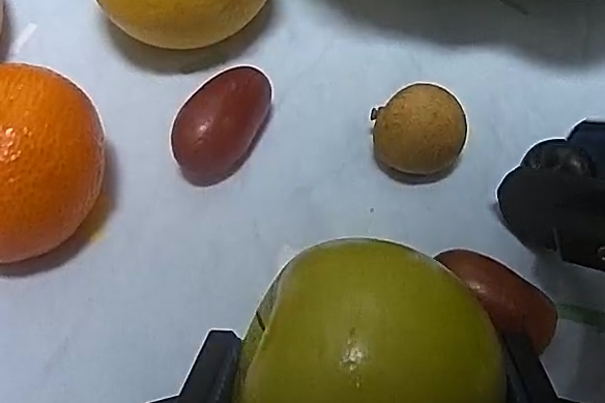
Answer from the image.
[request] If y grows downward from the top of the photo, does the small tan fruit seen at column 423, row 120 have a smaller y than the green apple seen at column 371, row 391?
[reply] yes
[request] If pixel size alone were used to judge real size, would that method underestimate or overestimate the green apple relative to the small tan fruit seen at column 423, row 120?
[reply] overestimate
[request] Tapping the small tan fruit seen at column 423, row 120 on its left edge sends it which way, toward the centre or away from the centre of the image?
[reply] away from the centre
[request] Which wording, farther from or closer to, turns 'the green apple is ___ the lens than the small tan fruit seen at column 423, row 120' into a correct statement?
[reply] closer to
